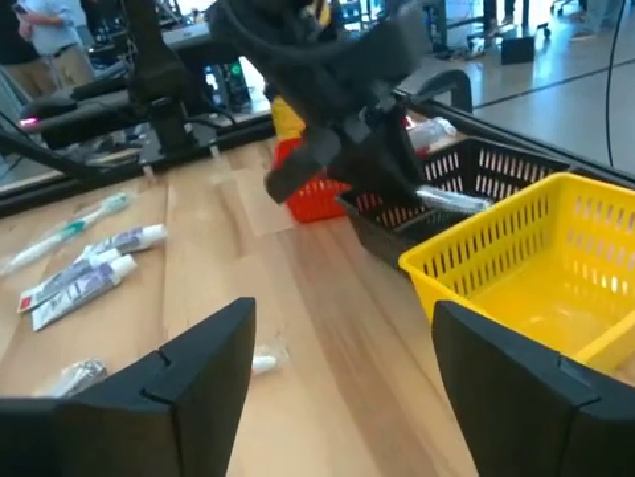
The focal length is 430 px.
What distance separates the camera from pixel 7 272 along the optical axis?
481mm

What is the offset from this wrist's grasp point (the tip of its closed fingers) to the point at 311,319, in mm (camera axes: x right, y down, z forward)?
(-14, 40, 206)

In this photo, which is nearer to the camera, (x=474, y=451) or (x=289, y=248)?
(x=474, y=451)

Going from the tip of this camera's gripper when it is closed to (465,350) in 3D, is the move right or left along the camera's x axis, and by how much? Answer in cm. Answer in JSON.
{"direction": "right", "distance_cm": 2.1}

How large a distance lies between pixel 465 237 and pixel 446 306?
7.49 inches

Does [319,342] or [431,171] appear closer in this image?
[319,342]

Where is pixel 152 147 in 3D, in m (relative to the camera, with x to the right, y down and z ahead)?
(-0.273, -0.150, 0.709)

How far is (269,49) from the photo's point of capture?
289 millimetres

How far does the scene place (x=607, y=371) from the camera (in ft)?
0.730

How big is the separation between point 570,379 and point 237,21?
0.954 ft

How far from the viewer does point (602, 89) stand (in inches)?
113.25

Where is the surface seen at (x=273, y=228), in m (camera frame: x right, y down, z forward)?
(-0.046, -0.010, 0.443)

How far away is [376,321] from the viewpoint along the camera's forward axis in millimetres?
302

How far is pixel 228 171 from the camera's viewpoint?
610mm

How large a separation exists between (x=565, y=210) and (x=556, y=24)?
5.174 m

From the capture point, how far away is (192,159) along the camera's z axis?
2.227ft

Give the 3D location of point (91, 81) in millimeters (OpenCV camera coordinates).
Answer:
(-556, -386, 1050)

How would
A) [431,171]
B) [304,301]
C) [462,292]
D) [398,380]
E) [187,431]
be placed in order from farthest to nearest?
[431,171]
[304,301]
[462,292]
[398,380]
[187,431]

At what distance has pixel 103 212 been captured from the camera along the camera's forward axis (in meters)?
0.567

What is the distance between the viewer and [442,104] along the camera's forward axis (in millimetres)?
620

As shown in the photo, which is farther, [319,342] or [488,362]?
[319,342]

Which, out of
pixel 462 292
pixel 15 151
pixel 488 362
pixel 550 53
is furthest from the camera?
pixel 550 53

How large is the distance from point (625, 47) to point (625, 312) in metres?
4.272

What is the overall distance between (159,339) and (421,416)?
0.204m

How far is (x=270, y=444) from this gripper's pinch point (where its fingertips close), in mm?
163

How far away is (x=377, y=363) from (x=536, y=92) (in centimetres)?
341.0

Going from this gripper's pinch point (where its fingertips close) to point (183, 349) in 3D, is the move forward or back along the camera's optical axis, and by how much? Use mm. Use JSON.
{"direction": "back", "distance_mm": 36}
